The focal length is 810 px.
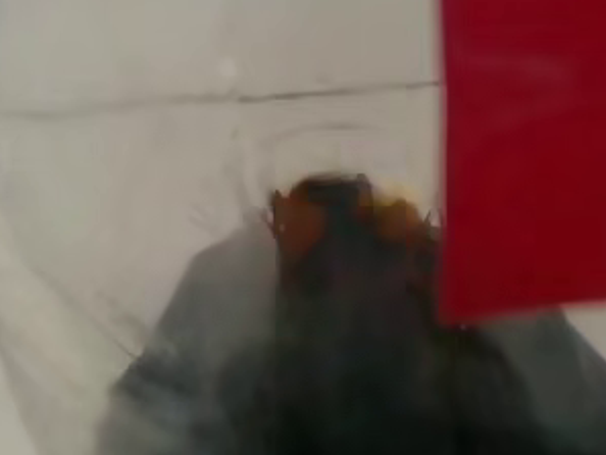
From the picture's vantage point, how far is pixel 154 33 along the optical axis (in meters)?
0.203

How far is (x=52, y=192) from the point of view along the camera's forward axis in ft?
0.554

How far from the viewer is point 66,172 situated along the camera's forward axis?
17.1 cm

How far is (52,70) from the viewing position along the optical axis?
0.640ft

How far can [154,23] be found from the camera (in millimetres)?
206
